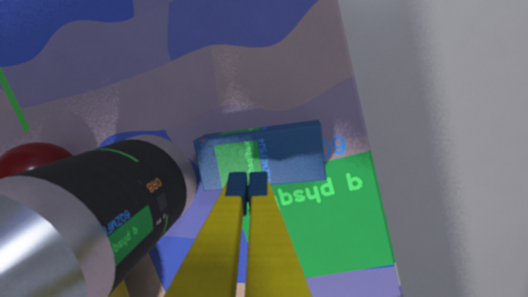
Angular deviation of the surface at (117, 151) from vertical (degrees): 0
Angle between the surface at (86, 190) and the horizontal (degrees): 90
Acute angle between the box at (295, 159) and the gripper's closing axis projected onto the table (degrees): 7
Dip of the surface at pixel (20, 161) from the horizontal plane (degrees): 49
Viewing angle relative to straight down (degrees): 16
